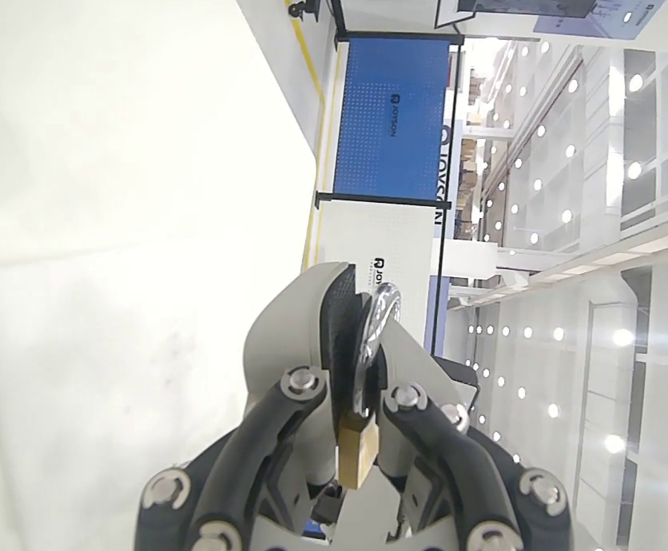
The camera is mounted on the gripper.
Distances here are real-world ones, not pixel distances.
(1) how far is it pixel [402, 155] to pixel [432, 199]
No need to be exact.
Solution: ~45 cm
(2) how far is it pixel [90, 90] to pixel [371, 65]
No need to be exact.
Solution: ~356 cm
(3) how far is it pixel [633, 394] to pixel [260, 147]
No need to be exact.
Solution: ~646 cm
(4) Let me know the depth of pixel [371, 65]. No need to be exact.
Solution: Pixel [371, 65] sits about 333 cm away.
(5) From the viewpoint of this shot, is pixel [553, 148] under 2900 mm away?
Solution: No.
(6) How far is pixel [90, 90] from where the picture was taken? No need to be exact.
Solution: I'd estimate 23 cm.
